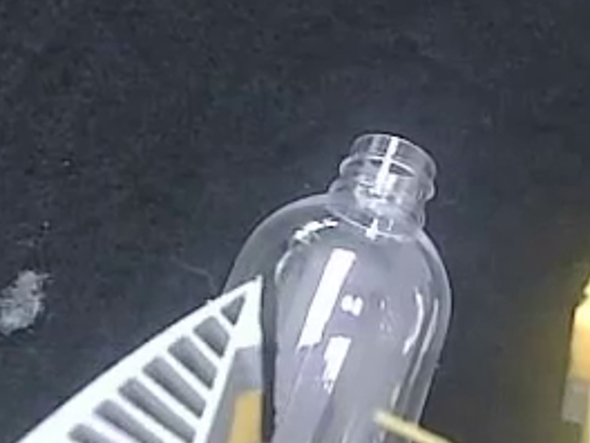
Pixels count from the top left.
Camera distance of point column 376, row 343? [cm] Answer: 18.7
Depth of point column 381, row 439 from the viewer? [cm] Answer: 18.5
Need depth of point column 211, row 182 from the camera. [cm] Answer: 21.9
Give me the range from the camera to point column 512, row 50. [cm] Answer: 25.1
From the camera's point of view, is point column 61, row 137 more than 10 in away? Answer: No.
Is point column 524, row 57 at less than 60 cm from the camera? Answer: Yes.
